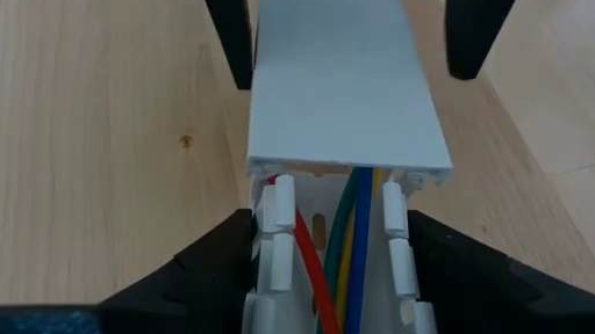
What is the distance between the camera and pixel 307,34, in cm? 11.5 centimetres
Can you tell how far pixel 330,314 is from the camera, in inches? 3.2 inches
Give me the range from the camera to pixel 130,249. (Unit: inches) 4.8 inches
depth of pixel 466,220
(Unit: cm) 14.3 centimetres
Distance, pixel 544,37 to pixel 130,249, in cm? 22.3 centimetres
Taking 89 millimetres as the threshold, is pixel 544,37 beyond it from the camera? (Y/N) Y
